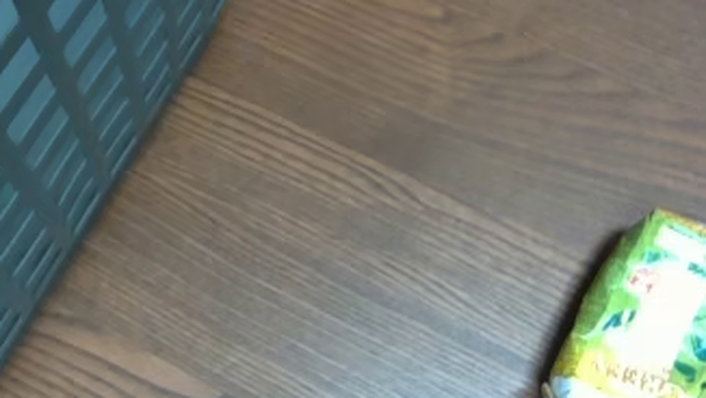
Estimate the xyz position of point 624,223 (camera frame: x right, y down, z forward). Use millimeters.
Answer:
(157, 15, 427)

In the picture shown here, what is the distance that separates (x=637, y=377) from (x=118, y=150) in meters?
0.282

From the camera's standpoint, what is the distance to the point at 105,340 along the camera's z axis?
37.1 centimetres

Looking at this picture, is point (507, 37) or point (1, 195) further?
point (507, 37)

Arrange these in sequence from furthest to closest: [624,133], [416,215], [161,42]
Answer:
[624,133], [416,215], [161,42]

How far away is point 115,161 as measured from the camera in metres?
0.356

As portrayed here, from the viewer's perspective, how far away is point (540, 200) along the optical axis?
427mm

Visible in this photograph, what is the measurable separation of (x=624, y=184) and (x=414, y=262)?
13.8 centimetres

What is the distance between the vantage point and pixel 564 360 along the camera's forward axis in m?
0.368

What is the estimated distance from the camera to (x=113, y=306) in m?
0.378

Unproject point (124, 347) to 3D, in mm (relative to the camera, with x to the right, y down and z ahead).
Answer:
(-125, 81, 370)

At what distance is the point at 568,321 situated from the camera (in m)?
0.401

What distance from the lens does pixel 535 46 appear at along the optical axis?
1.535 feet

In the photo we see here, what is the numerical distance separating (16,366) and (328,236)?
0.185m

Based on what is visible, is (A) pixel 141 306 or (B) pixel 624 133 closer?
(A) pixel 141 306

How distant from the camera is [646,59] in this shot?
472mm

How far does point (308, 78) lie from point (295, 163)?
5.9 cm

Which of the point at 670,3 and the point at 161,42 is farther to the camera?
the point at 670,3

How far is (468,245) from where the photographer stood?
1.352ft

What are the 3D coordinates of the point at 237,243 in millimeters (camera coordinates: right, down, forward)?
(-67, 26, 399)

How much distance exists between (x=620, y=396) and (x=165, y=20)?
0.927 feet

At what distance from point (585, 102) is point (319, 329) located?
0.726ft

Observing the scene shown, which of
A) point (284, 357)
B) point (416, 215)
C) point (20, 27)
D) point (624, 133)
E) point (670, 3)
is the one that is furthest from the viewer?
point (670, 3)
